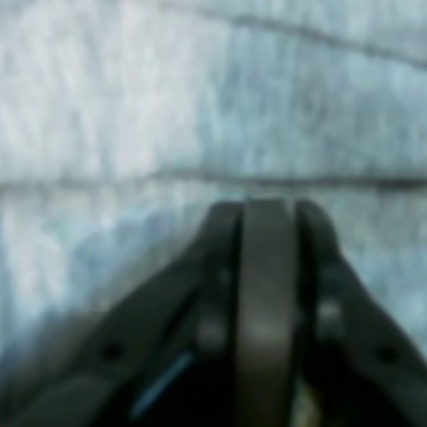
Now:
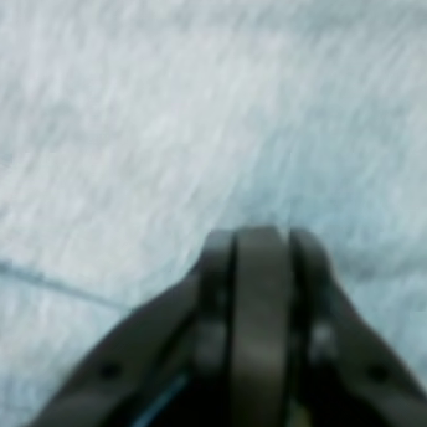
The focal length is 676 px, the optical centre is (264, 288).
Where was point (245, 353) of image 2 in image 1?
moved
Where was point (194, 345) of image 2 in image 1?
on the gripper
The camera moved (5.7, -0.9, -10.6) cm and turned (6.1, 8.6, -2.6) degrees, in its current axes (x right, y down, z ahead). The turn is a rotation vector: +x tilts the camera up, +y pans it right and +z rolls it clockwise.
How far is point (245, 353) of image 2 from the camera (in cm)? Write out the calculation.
Same point in image 1: it moved, so can't triangulate
Estimated depth ≈ 9.4 cm
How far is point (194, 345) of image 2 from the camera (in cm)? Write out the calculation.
Same point in image 1: it moves with the camera, so can't triangulate
Estimated depth ≈ 9.3 cm
